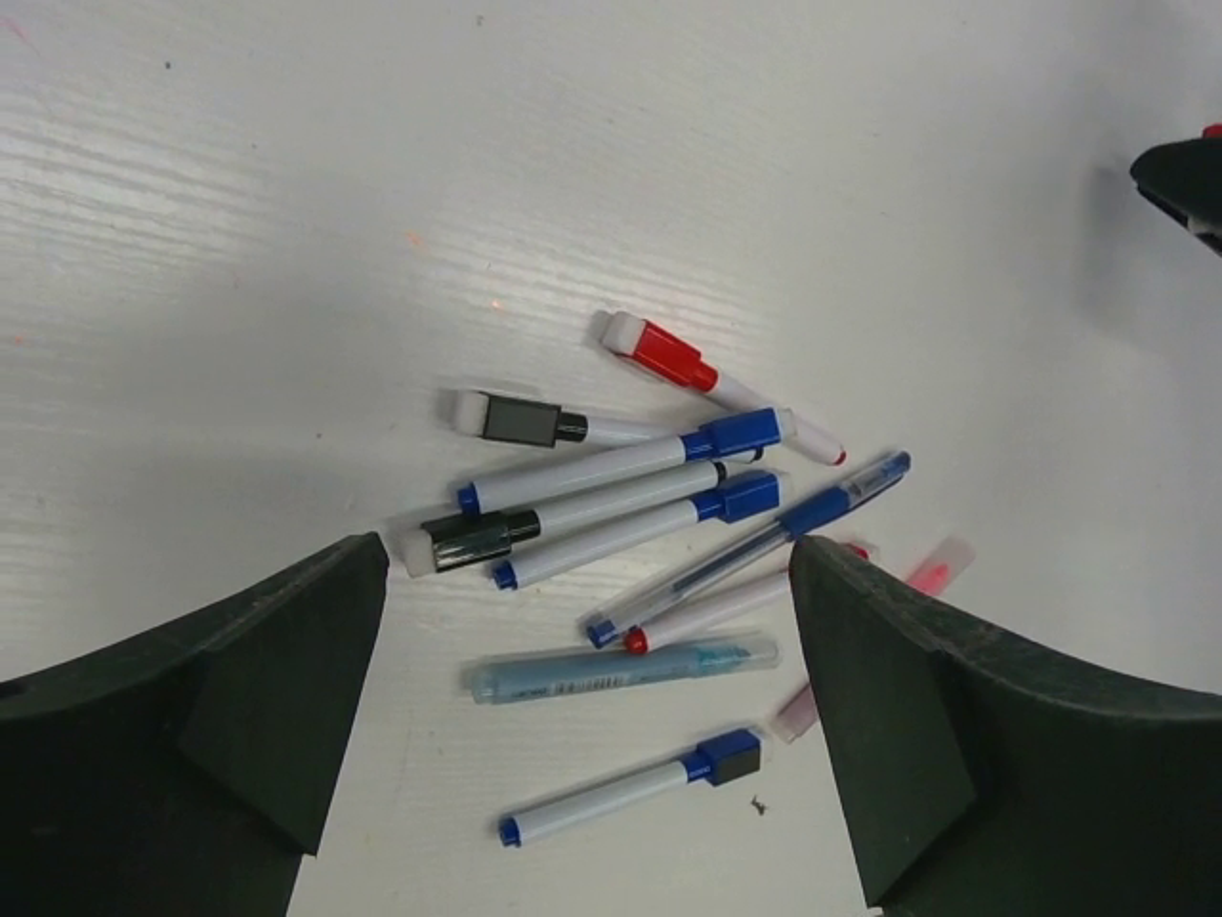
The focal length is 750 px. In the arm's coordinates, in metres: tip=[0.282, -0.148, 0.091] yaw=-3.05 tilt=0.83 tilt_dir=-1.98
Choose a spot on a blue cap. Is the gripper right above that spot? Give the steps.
Blue cap: pixel (468, 501)
Where the gripper would land: (472, 483)
Offset right in the image ≈ 0.000 m
Offset up in the image ≈ -0.005 m
Image right, in the arm's axes = (cos(yaw), sin(yaw)) = (cos(-3.05), sin(-3.05)) = (-0.996, -0.091)
Image up, in the arm's axes = (-sin(yaw), cos(yaw)) = (0.091, -0.996)
Move = offset right · image right + offset up · image up = 0.000 · (-0.996, -0.091) + (-0.005) · (0.091, -0.996) = (0.000, 0.005) m
New position = tip + move = (0.282, -0.148) + (0.000, 0.005) = (0.282, -0.143) m
Distance to move = √(0.000² + 0.005²) = 0.005 m
Lined up (within 0.02 m)? 0.005 < 0.02, so yes
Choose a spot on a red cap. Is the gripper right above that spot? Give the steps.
Red cap: pixel (663, 354)
Where the gripper would land: (472, 483)
Offset right in the image ≈ 0.061 m
Offset up in the image ≈ 0.036 m
Image right, in the arm's axes = (cos(yaw), sin(yaw)) = (cos(-3.05), sin(-3.05)) = (-0.996, -0.091)
Image up, in the arm's axes = (-sin(yaw), cos(yaw)) = (0.091, -0.996)
Move = offset right · image right + offset up · image up = 0.061 · (-0.996, -0.091) + 0.036 · (0.091, -0.996) = (-0.057, -0.041) m
New position = tip + move = (0.282, -0.148) + (-0.057, -0.041) = (0.225, -0.189) m
Distance to move = √((-0.057)² + (-0.041)²) = 0.070 m
Lined up (within 0.02 m)? 0.070 ≥ 0.02, so no
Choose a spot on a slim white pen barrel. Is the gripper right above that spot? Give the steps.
Slim white pen barrel: pixel (545, 820)
Where the gripper would land: (472, 483)
Offset right in the image ≈ 0.022 m
Offset up in the image ≈ -0.120 m
Image right, in the arm's axes = (cos(yaw), sin(yaw)) = (cos(-3.05), sin(-3.05)) = (-0.996, -0.091)
Image up, in the arm's axes = (-sin(yaw), cos(yaw)) = (0.091, -0.996)
Move = offset right · image right + offset up · image up = 0.022 · (-0.996, -0.091) + (-0.120) · (0.091, -0.996) = (-0.033, 0.118) m
New position = tip + move = (0.282, -0.148) + (-0.033, 0.118) = (0.249, -0.030) m
Distance to move = √((-0.033)² + 0.118²) = 0.123 m
Lined up (within 0.02 m)? 0.123 ≥ 0.02, so no
